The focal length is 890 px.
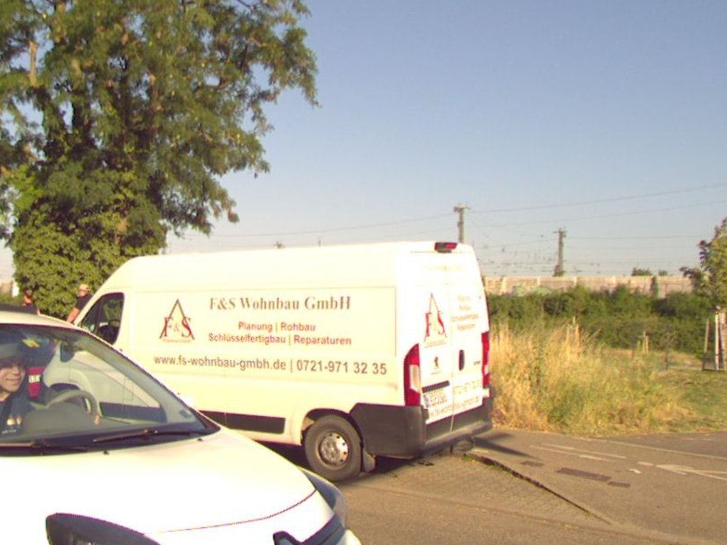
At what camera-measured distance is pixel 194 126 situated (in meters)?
21.1

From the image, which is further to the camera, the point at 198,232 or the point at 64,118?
the point at 198,232

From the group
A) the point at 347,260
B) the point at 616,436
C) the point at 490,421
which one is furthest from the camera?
the point at 616,436

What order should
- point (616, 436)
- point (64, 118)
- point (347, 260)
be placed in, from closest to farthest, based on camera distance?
1. point (347, 260)
2. point (616, 436)
3. point (64, 118)

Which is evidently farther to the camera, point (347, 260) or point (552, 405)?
point (552, 405)

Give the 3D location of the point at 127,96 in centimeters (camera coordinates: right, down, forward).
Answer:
(-547, -404, 2019)

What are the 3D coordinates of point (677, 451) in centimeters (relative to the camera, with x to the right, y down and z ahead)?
(378, 216, 1216)

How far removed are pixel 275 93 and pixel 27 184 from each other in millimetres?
8390

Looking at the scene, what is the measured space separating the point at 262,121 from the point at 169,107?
580 centimetres

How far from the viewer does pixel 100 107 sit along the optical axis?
1991 centimetres

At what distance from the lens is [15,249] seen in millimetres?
23900

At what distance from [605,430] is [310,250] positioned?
5.88 metres

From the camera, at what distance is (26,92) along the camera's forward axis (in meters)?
19.7

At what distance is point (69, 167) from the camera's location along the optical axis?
64.3 ft

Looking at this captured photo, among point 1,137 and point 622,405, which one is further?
point 1,137

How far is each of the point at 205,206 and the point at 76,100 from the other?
163 inches

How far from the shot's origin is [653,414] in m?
14.7

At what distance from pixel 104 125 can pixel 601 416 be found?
35.5 feet

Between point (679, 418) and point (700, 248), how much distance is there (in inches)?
888

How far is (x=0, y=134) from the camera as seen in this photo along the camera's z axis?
68.3ft

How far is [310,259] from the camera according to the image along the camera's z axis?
31.5 feet

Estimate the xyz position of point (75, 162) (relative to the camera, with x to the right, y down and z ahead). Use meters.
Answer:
(-6.75, -2.56, 20.09)

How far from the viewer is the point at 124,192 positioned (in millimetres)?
20389
